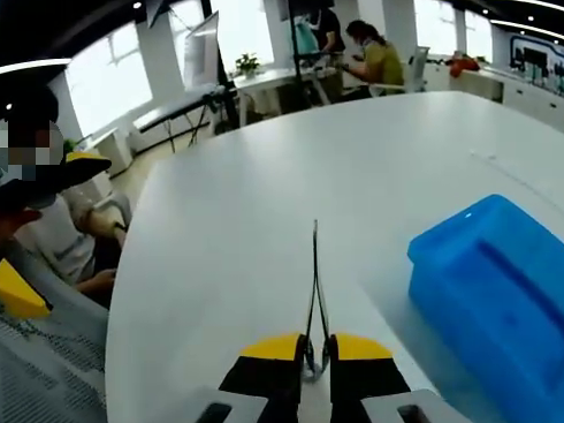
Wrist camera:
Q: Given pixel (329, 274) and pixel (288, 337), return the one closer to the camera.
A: pixel (288, 337)
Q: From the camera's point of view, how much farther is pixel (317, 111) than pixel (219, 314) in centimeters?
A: 43.6 centimeters
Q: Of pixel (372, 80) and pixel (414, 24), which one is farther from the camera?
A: pixel (414, 24)
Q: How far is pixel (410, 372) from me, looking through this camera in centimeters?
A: 11.7 centimeters
